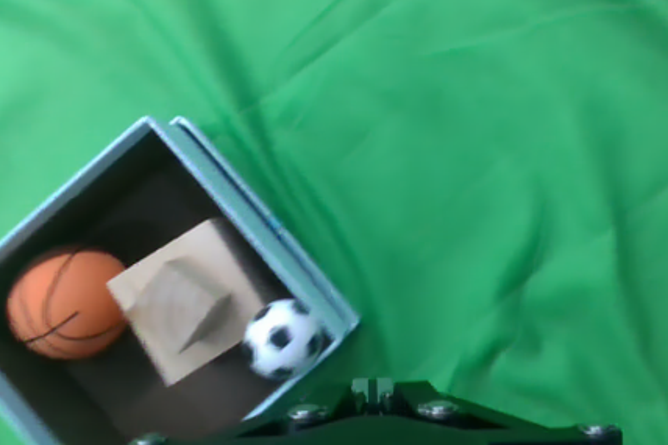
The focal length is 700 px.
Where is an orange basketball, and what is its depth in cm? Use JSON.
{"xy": [63, 311], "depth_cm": 35.0}
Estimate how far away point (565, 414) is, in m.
0.399
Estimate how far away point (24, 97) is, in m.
0.419
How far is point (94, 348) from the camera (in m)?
0.365
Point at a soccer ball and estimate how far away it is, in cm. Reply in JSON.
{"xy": [284, 336], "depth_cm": 31.6}
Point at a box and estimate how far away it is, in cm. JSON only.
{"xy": [159, 183], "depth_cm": 41.0}
